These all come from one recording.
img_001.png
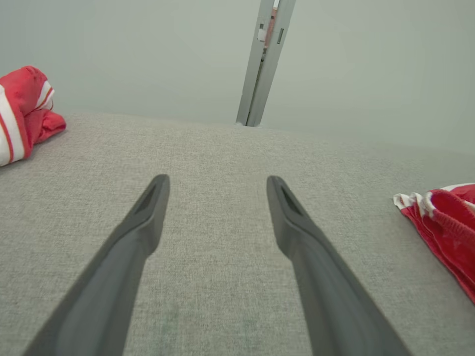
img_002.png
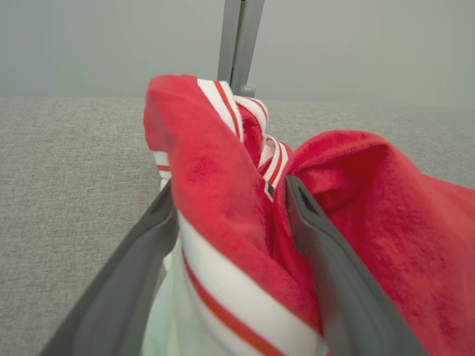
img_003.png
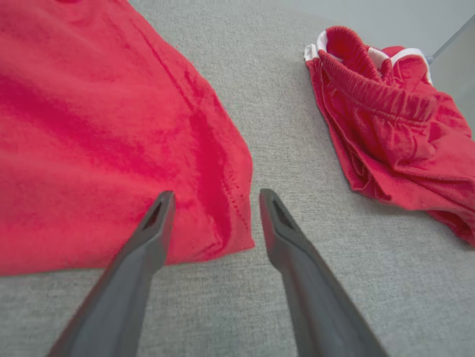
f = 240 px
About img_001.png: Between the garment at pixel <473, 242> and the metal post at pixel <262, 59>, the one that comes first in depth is the garment.
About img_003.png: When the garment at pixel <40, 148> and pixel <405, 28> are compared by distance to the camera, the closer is the garment at pixel <40, 148>.
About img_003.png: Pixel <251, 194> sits 14.0cm from the camera.
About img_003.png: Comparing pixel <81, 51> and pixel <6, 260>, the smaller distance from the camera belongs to pixel <6, 260>.
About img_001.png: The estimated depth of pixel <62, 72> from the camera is 55.5cm.
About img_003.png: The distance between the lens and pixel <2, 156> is 9.4cm.
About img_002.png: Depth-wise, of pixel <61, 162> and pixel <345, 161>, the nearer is pixel <345, 161>.
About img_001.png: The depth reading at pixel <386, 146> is 45.6cm.
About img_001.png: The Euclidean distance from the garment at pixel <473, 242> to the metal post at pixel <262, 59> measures 57.1cm.
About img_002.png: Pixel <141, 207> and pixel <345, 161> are 12.2cm apart.
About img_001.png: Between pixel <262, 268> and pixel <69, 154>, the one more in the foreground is pixel <262, 268>.
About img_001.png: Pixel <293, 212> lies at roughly 8.7cm from the camera.
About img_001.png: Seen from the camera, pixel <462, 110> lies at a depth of 80.8cm.
